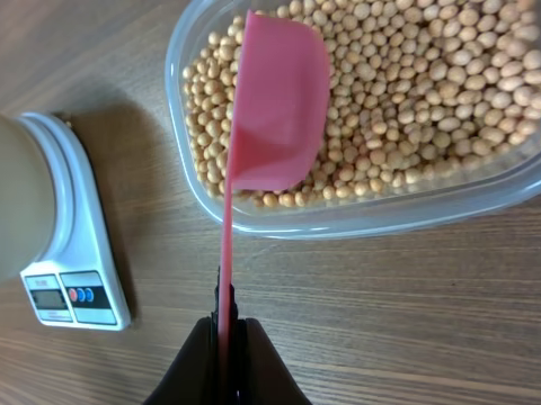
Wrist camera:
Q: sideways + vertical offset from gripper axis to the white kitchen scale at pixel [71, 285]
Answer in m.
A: left: 0.16, down: 0.15
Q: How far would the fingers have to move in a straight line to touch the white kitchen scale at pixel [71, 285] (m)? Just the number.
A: 0.31
